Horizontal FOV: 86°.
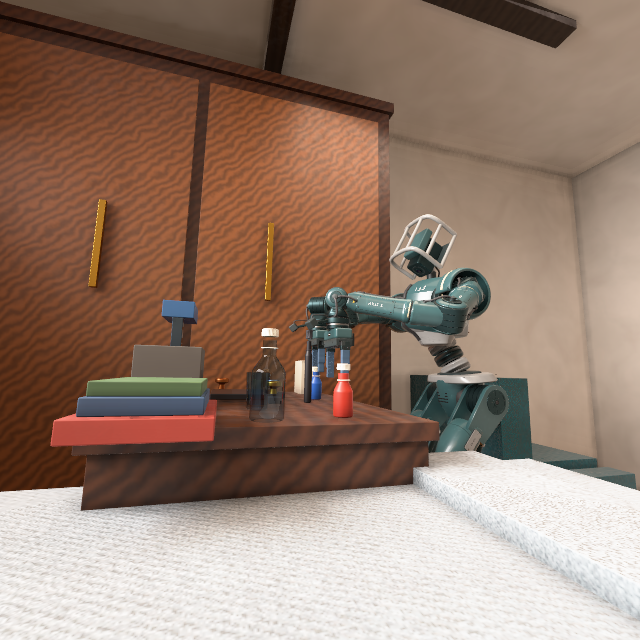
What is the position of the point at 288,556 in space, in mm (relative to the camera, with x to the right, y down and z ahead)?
(-36, 267, 384)

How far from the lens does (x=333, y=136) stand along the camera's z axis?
5.693 feet

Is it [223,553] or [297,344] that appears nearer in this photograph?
[223,553]

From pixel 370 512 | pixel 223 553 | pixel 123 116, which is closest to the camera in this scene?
pixel 223 553

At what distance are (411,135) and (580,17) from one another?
112.0 cm

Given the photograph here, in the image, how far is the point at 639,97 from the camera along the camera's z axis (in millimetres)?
2277

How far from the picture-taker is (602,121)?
2498 millimetres

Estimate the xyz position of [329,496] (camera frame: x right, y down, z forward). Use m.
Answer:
(0.016, 0.296, 0.570)

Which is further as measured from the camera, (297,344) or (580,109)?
(580,109)

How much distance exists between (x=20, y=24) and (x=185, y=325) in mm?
1425

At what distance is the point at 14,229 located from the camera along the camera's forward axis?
1.29 meters

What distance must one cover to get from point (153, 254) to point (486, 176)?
278.8 centimetres

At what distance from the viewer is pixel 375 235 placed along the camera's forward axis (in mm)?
1726

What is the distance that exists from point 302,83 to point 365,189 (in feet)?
2.04

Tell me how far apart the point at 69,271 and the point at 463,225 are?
2674 millimetres

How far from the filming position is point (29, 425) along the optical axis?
1224 mm

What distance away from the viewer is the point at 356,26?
6.063 feet

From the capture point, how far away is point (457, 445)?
112.1 centimetres

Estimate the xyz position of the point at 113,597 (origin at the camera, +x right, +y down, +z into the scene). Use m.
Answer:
(-0.188, 0.253, 0.310)

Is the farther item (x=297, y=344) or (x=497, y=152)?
(x=497, y=152)

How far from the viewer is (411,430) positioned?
2.093ft

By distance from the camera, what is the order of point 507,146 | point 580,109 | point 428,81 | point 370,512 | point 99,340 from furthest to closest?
point 507,146, point 580,109, point 428,81, point 99,340, point 370,512

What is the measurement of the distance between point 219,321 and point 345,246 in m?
0.70
